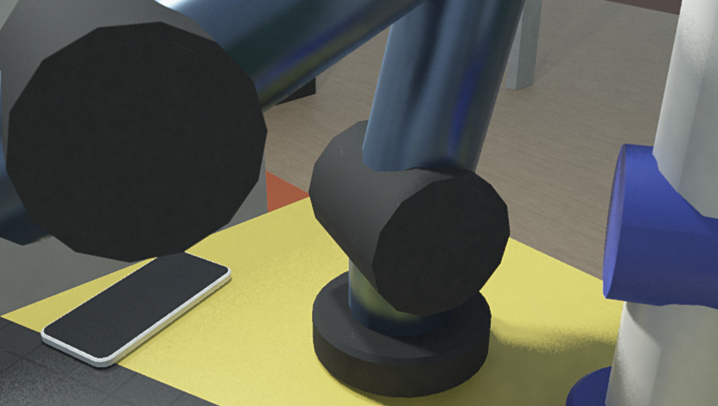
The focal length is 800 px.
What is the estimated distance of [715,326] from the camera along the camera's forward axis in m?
0.426

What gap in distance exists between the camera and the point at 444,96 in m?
0.498

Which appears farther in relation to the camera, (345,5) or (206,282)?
(206,282)

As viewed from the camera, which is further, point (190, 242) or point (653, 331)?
point (653, 331)

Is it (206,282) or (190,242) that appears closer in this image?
(190,242)

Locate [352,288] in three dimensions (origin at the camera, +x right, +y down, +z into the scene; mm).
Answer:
(-5, 62, 585)

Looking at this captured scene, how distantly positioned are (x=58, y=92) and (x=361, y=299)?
31.8cm

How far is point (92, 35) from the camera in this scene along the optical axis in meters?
0.295

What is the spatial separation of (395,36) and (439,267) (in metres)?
0.153

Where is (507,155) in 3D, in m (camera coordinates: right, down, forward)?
(0.539, -0.174, 2.907)

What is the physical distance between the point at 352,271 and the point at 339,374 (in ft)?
0.243

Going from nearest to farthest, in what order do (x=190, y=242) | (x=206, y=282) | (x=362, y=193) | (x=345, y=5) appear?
(x=190, y=242)
(x=345, y=5)
(x=362, y=193)
(x=206, y=282)

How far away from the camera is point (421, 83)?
498 millimetres

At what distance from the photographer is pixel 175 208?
33.8 cm

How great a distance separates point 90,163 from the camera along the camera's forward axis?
0.315 m

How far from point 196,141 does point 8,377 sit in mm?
350

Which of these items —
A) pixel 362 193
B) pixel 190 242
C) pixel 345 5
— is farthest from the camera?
pixel 362 193

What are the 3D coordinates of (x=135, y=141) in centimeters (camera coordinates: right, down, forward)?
(-8.9, -2.5, 31.8)

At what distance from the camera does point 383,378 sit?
0.555m

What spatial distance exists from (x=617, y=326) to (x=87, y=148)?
18.53 inches

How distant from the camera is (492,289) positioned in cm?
68.8

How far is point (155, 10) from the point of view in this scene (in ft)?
1.058

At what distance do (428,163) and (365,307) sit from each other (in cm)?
12.2
